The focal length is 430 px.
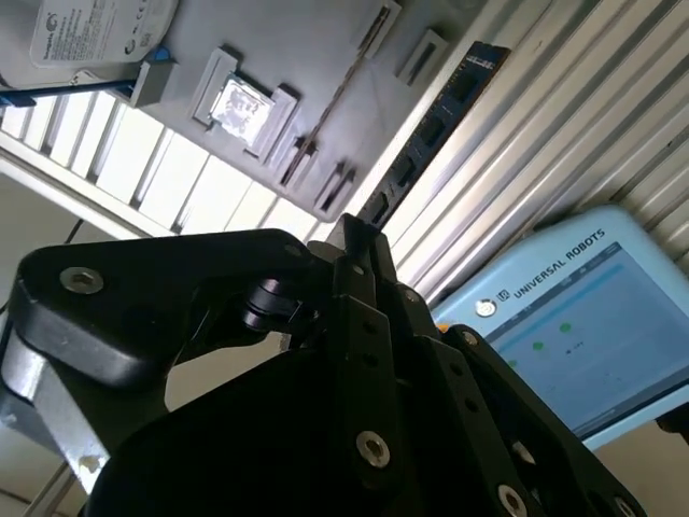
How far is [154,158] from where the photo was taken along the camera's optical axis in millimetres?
343

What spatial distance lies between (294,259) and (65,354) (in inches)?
2.18

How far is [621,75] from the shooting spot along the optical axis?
0.959ft

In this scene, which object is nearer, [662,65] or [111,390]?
[111,390]

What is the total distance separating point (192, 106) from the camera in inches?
12.05

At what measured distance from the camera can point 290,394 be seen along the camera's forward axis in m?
0.077

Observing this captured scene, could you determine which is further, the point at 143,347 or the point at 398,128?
the point at 398,128

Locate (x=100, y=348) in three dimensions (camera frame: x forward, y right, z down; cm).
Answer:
(6.5, -3.8, 1.4)

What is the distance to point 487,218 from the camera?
347mm

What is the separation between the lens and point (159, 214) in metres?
0.366

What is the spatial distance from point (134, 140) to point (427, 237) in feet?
0.823

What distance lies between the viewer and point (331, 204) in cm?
33.5

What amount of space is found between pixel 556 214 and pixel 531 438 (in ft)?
0.958

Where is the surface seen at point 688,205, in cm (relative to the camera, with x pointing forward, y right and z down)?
(33.1, 27.1, -4.1)

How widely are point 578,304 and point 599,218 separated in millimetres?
76

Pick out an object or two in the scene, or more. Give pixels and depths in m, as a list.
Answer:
- ram (440, 121): 0.140 m

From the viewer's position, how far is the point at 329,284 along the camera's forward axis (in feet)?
0.378

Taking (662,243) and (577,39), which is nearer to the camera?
(577,39)
